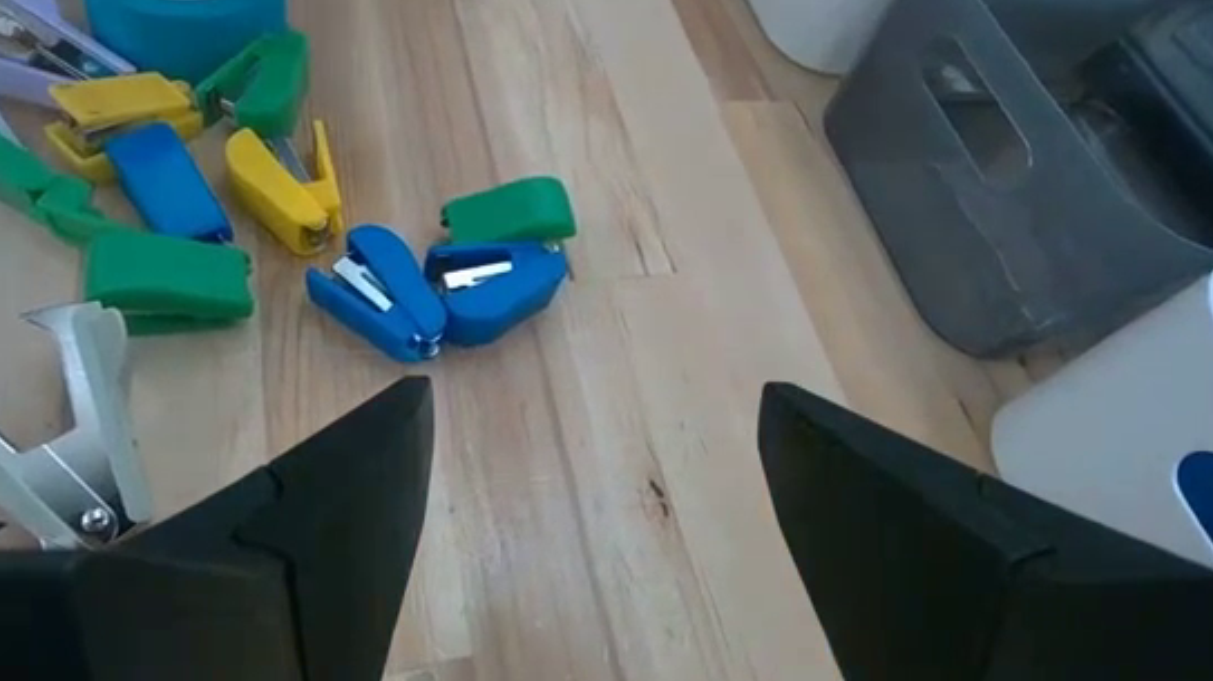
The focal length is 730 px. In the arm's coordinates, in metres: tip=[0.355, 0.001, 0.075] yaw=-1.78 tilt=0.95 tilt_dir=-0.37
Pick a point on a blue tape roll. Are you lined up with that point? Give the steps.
Blue tape roll: pixel (175, 32)
Going straight down, the gripper lands at: (492, 546)
Gap right in the picture ≈ -0.105 m
Gap up in the picture ≈ 0.136 m
Picture right, in the arm's axes = (cos(yaw), sin(yaw)) = (cos(-1.78), sin(-1.78)) = (-0.208, -0.978)
Picture up, in the arm's axes = (-sin(yaw), cos(yaw)) = (0.978, -0.208)
Move = gap right × picture right + gap up × picture up = -0.105 × (-0.208, -0.978) + 0.136 × (0.978, -0.208) = (0.155, 0.074) m
Target = tip + move = (0.355, 0.001) + (0.155, 0.074) = (0.510, 0.075) m
Length of the move = √(0.155² + 0.074²) = 0.172 m
Lined up (within 0.02 m)? 0.172 ≥ 0.02, so no
